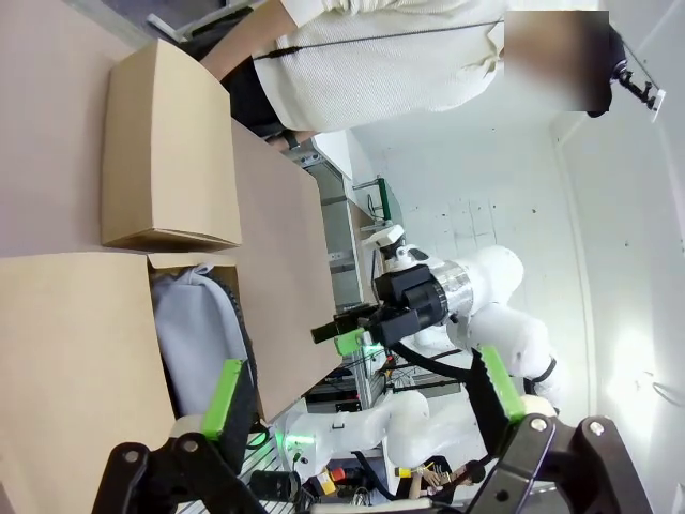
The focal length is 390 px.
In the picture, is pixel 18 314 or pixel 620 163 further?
pixel 620 163

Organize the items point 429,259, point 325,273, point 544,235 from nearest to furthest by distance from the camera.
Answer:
1. point 429,259
2. point 325,273
3. point 544,235

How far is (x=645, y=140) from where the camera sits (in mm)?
1708

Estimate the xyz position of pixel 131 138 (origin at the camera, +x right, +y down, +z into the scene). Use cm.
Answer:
(-23.4, -13.8, 37.2)

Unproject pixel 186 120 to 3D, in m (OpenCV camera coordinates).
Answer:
(-0.190, -0.174, 0.427)

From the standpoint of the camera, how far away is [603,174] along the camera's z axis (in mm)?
2323

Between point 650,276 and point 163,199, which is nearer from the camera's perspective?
point 163,199

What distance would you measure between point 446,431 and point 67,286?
3.003 ft

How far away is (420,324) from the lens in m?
0.516

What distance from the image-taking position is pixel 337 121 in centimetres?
80.2

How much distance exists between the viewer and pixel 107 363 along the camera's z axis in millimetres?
272

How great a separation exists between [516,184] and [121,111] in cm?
336.1

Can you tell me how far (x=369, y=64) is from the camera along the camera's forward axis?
0.689 meters

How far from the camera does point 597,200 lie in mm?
2482

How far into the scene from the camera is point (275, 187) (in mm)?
901

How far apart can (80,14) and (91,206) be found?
0.850 feet

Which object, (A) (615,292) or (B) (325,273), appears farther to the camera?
(A) (615,292)

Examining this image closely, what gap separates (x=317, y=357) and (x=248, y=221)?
0.432 metres

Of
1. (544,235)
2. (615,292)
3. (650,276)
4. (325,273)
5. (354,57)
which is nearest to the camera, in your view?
(354,57)

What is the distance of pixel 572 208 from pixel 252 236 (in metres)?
3.119

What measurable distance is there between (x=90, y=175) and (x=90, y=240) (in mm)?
76

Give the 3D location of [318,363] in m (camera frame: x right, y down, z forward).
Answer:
(-0.063, 0.267, 1.006)

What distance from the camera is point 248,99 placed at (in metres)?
0.787
